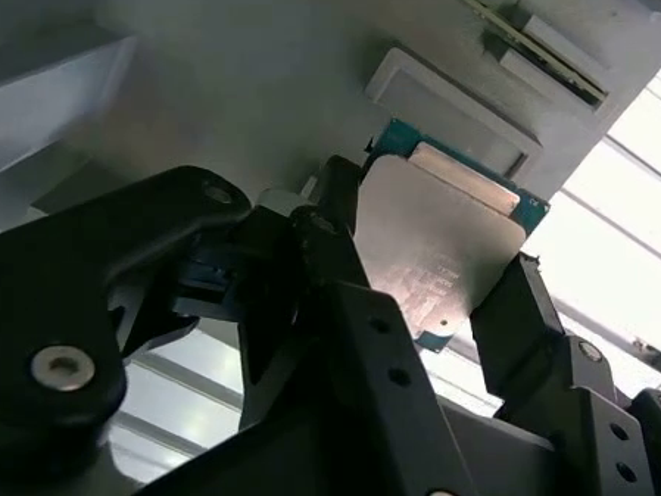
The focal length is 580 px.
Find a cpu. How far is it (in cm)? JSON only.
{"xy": [435, 242], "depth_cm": 14.0}
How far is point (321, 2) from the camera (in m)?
0.174
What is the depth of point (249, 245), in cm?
10.7
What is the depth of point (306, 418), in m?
0.077
